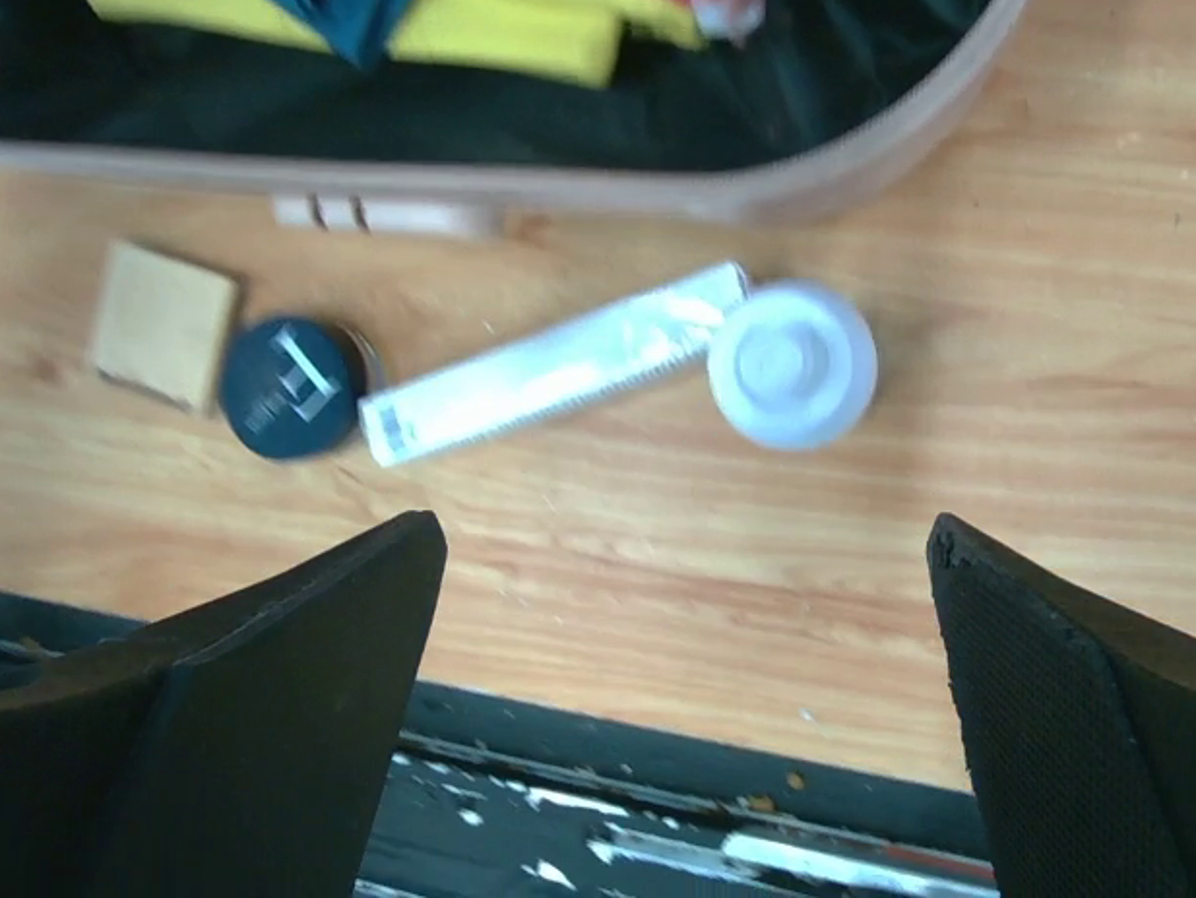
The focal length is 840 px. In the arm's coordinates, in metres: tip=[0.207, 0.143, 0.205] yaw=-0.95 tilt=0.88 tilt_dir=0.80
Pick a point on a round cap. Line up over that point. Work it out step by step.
Round cap: pixel (793, 365)
Spot straight below the gripper: (798, 475)
Gap right in the image ≈ 0.014 m
Gap up in the image ≈ 0.034 m
Image right, in the arm's axes = (cos(yaw), sin(yaw)) = (cos(-0.95), sin(-0.95)) = (0.582, -0.813)
Image up, in the arm's axes = (-sin(yaw), cos(yaw)) = (0.813, 0.582)
Move = gap right × image right + gap up × image up = 0.014 × (0.582, -0.813) + 0.034 × (0.813, 0.582) = (0.036, 0.008) m
Target = tip + move = (0.207, 0.143) + (0.036, 0.008) = (0.243, 0.151) m
Length of the move = √(0.036² + 0.008²) = 0.037 m
Lined up already (within 0.02 m)? 0.037 ≥ 0.02, so no
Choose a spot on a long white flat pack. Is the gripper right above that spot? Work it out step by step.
Long white flat pack: pixel (557, 365)
Spot straight below the gripper: (798, 475)
Gap right in the image ≈ -0.087 m
Gap up in the image ≈ 0.043 m
Image right, in the arm's axes = (cos(yaw), sin(yaw)) = (cos(-0.95), sin(-0.95)) = (0.582, -0.813)
Image up, in the arm's axes = (-sin(yaw), cos(yaw)) = (0.813, 0.582)
Move = gap right × image right + gap up × image up = -0.087 × (0.582, -0.813) + 0.043 × (0.813, 0.582) = (-0.016, 0.096) m
Target = tip + move = (0.207, 0.143) + (-0.016, 0.096) = (0.191, 0.239) m
Length of the move = √((-0.016)² + 0.096²) = 0.097 m
Lined up (within 0.02 m)? 0.097 ≥ 0.02, so no
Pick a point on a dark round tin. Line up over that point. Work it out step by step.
Dark round tin: pixel (291, 383)
Spot straight below the gripper: (798, 475)
Gap right in the image ≈ -0.210 m
Gap up in the image ≈ 0.038 m
Image right, in the arm's axes = (cos(yaw), sin(yaw)) = (cos(-0.95), sin(-0.95)) = (0.582, -0.813)
Image up, in the arm's axes = (-sin(yaw), cos(yaw)) = (0.813, 0.582)
Move = gap right × image right + gap up × image up = -0.210 × (0.582, -0.813) + 0.038 × (0.813, 0.582) = (-0.091, 0.193) m
Target = tip + move = (0.207, 0.143) + (-0.091, 0.193) = (0.116, 0.336) m
Length of the move = √((-0.091)² + 0.193²) = 0.213 m
Lined up already (within 0.02 m)? 0.213 ≥ 0.02, so no
